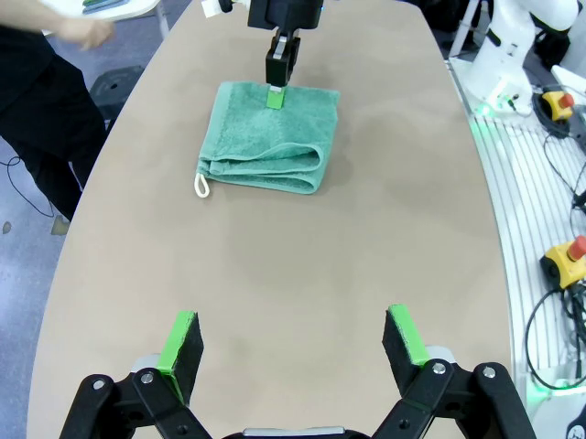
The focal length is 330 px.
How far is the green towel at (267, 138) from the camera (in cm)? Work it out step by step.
Real span ≈ 17.4 cm
Opposite edges: (206, 133), (331, 145)
Span in the image = √((331 − 206)² + (145 − 133)²) = 126 px
Distance from the camera = focal length × real span / span in the image = 330 × 17.4 / 126 = 45.6 cm
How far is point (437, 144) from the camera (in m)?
0.47
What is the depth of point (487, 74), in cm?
65.7
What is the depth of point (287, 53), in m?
0.37
